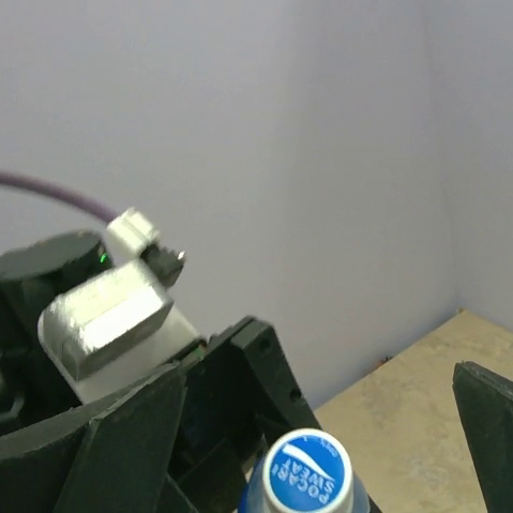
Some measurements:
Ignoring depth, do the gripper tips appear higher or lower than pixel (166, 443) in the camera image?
higher
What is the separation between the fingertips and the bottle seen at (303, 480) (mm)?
59 millimeters
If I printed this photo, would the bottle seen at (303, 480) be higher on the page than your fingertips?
no
